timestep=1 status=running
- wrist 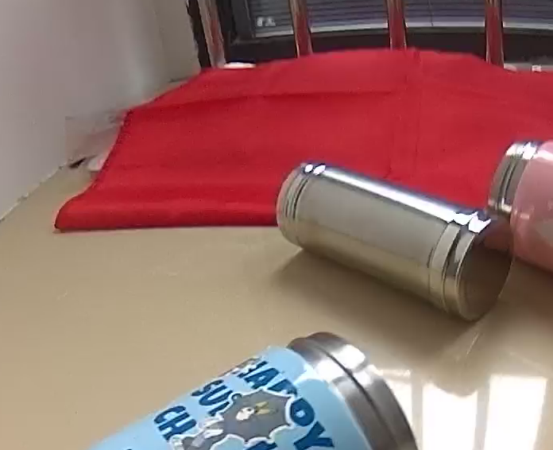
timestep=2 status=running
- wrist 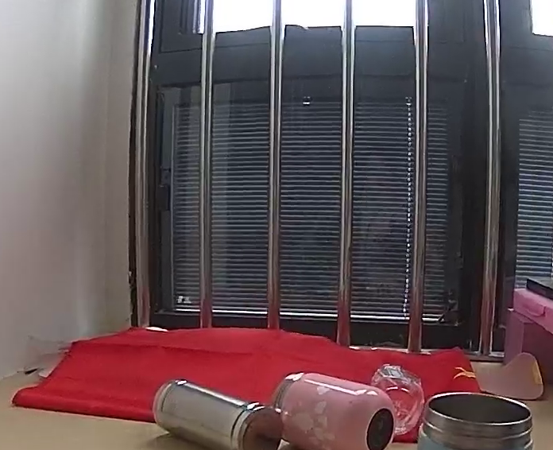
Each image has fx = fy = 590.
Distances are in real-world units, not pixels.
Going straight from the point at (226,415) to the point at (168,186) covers seven hundred forty-nine millimetres.
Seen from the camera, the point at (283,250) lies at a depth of one thousand one hundred fifty-seven millimetres.
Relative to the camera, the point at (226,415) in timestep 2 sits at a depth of five hundred seventy-one millimetres.
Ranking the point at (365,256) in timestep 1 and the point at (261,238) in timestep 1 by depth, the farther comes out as the point at (261,238) in timestep 1.
